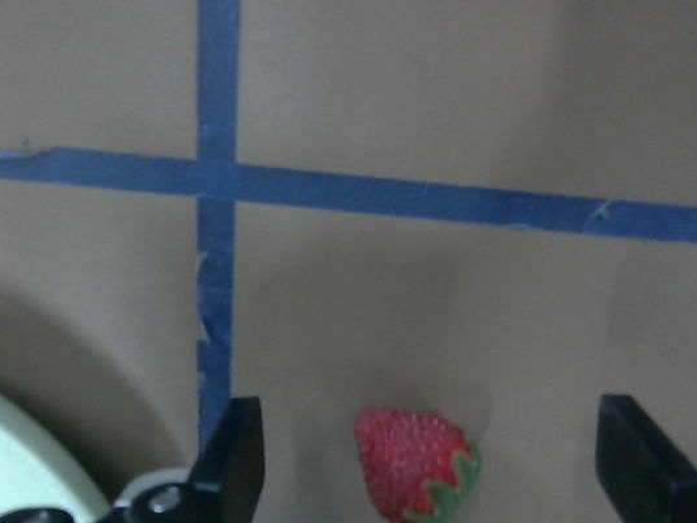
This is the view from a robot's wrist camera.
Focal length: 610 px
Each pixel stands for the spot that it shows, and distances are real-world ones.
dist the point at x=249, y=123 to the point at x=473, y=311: 77 mm.
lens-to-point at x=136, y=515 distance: 99 mm.
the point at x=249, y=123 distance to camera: 153 mm.
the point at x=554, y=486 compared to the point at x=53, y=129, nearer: The point at x=53, y=129.
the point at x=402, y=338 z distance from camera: 171 mm.
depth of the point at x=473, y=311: 167 mm.
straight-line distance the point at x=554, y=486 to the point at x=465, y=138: 112 mm.
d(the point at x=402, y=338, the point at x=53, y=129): 105 mm.
